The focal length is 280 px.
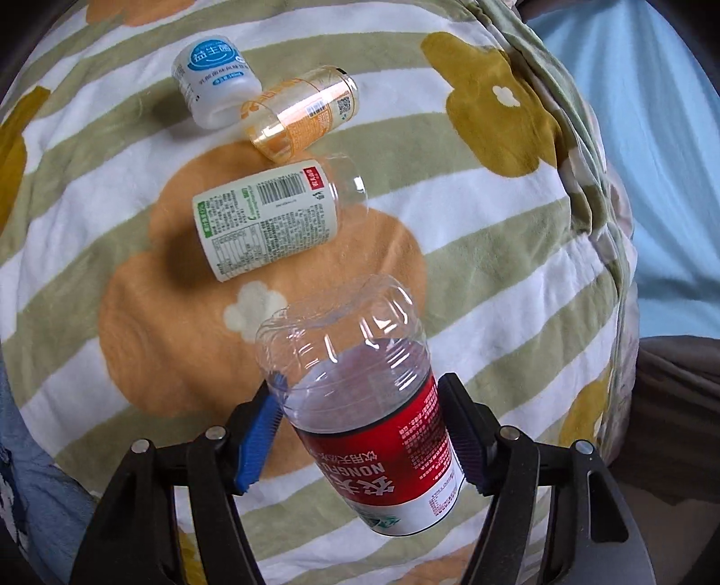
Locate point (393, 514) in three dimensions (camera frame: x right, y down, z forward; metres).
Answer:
(0.014, 0.088, 0.093)

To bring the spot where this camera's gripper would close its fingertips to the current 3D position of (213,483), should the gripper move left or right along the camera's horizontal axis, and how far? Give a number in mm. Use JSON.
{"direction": "left", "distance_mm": 39}

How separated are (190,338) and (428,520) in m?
0.196

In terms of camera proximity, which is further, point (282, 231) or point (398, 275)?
point (398, 275)

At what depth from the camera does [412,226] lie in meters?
0.239

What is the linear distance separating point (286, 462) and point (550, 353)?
0.321 meters

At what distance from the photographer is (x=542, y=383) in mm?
284

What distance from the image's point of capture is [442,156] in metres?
0.242

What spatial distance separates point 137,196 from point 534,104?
50.0cm

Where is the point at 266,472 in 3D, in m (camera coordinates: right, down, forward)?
(-0.082, 0.143, 0.199)

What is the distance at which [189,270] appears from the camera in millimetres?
181

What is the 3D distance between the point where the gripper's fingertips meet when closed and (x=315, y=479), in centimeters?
15.3

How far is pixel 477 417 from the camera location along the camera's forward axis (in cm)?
8.2

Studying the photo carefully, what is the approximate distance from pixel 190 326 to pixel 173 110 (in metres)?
0.196

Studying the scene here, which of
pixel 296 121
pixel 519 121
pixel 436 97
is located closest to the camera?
pixel 296 121

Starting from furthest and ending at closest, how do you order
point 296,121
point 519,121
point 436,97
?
point 519,121 > point 436,97 > point 296,121

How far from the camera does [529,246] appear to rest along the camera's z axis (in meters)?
0.283

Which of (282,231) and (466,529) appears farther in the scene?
(466,529)

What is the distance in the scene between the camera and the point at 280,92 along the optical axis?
0.143m

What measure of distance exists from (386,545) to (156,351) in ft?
1.062

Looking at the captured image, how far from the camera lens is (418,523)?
97 mm

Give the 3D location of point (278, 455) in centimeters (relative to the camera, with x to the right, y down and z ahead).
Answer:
(-6.9, 12.4, 20.4)

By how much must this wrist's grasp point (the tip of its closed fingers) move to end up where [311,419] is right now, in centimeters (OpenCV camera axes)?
(-1.7, 0.0, -4.4)

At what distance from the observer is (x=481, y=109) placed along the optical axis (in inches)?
9.91

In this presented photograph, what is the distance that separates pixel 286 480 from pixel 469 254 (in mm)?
277

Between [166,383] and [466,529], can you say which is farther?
[466,529]

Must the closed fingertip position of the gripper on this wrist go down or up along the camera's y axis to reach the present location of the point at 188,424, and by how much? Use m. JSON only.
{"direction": "down", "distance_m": 0.058}
